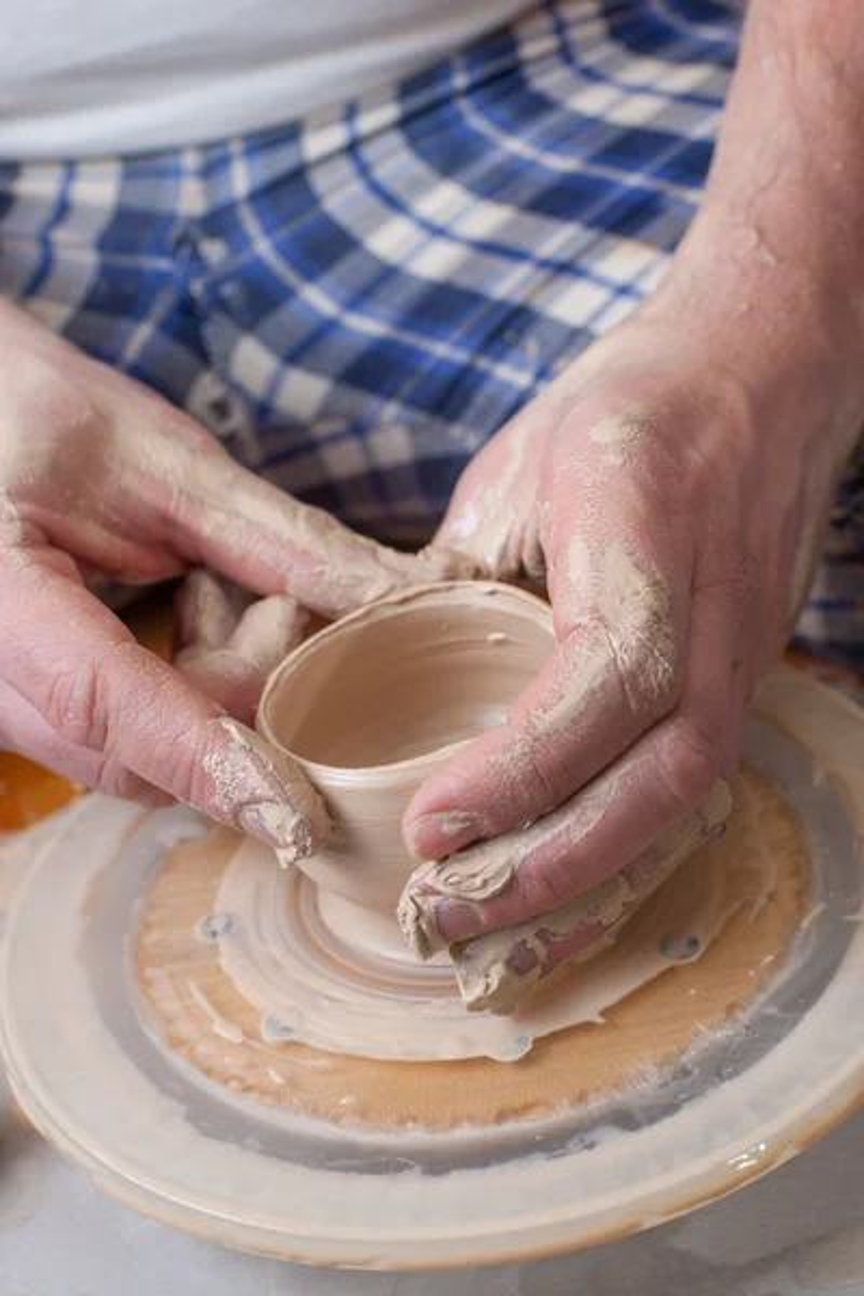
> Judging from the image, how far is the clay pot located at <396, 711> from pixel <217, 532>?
about 67 millimeters
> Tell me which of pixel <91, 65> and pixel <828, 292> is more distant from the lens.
pixel <91, 65>
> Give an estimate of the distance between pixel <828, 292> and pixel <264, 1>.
about 195 millimeters
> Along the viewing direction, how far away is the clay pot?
about 541 millimeters
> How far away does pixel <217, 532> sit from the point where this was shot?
about 556 millimeters
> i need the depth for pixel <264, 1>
about 629 millimeters
